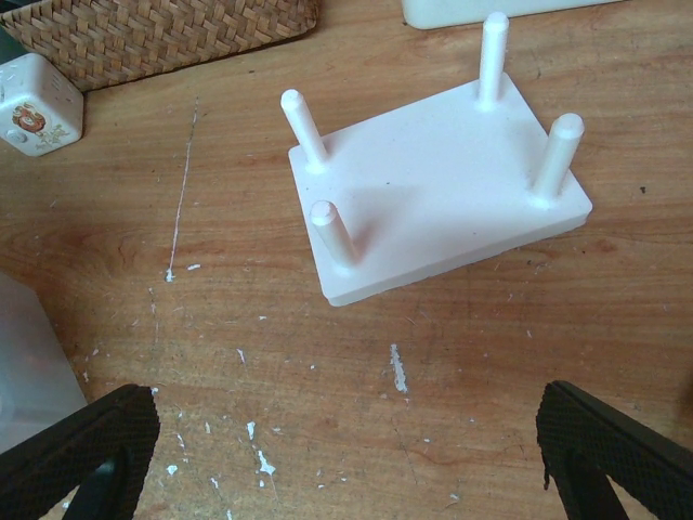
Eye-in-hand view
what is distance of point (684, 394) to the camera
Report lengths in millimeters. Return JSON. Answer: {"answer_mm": 198}
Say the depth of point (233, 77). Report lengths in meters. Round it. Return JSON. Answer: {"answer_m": 0.37}
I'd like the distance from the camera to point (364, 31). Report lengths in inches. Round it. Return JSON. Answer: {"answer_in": 14}
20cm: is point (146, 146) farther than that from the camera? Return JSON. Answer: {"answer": true}
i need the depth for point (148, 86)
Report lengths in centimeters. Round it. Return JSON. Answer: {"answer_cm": 39}
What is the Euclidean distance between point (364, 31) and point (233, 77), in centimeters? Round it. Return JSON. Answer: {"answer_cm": 12}
